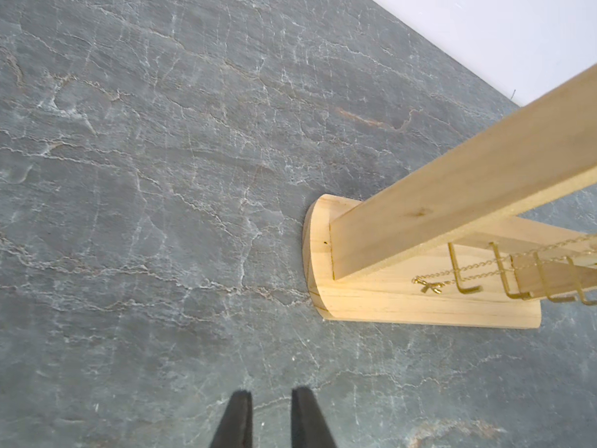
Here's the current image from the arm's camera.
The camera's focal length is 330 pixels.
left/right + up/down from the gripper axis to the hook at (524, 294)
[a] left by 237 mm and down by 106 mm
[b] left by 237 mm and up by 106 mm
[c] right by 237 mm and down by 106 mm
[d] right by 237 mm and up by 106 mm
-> c
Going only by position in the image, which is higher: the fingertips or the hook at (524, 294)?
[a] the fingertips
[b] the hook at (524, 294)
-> b
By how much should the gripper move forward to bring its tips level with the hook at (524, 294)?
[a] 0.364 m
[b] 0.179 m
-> b
